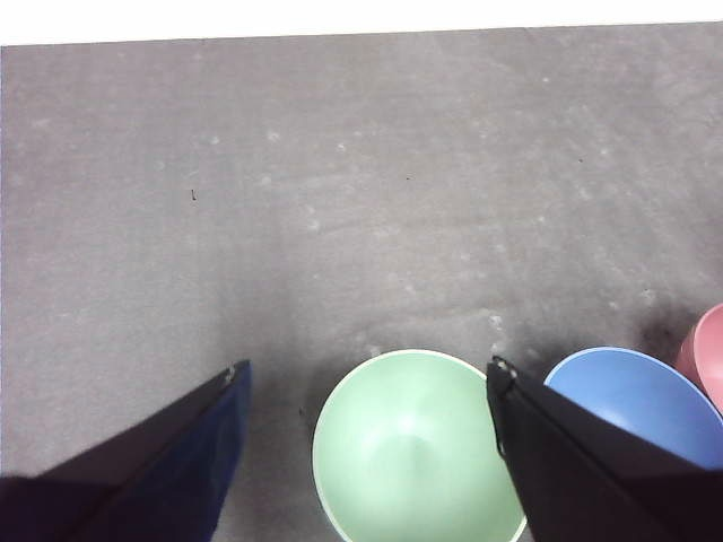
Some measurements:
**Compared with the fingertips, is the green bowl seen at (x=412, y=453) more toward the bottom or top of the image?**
bottom

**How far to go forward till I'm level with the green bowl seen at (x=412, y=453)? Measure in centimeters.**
21.7

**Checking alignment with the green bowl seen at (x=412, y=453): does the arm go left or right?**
right

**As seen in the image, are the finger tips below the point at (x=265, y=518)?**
no

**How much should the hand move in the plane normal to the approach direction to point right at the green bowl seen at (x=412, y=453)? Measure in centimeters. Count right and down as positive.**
(3.4, 20.6)

